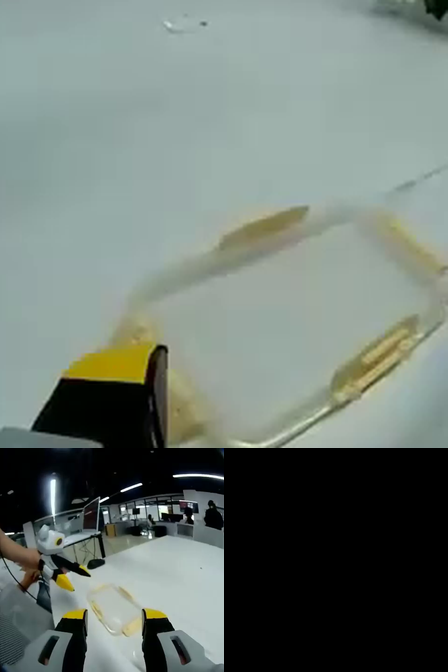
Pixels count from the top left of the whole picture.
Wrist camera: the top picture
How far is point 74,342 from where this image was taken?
0.661 feet

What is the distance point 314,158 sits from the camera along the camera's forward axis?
1.104 ft

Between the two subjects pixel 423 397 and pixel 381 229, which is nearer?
pixel 423 397

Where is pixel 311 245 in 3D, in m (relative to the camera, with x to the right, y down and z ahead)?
(0.056, 0.014, 0.267)

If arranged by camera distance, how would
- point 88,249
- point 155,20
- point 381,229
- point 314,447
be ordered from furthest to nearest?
point 155,20, point 381,229, point 88,249, point 314,447

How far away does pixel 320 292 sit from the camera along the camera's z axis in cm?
24.1

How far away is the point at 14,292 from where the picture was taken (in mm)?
215

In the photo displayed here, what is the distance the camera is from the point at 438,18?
0.717 m

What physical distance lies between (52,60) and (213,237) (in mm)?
293

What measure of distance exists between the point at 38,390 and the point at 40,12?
0.514 m

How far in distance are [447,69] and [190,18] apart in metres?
0.410

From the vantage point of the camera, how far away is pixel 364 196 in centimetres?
30.8

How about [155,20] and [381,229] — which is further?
[155,20]

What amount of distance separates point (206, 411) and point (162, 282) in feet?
0.255

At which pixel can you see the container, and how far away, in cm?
(291, 320), 22.5 cm

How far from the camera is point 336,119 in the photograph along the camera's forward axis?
0.388 metres

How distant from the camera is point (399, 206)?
0.999 ft

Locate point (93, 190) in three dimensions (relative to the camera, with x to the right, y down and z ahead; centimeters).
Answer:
(-9.1, -2.0, 27.9)

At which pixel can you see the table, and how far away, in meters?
(57, 129), 0.322 meters
